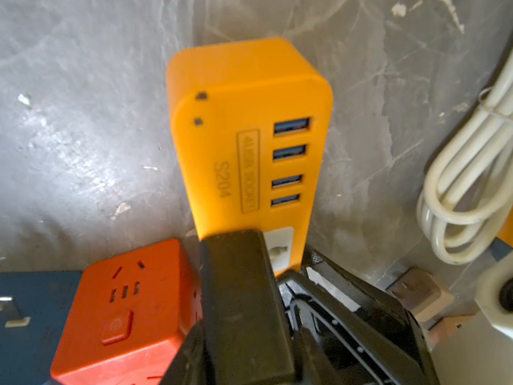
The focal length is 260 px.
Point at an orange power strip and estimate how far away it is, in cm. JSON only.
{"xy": [235, 130], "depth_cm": 7.5}
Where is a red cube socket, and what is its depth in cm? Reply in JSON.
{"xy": [121, 319], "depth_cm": 12.3}
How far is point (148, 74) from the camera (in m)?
0.109
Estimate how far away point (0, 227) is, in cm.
13.2
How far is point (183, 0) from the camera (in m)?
0.098
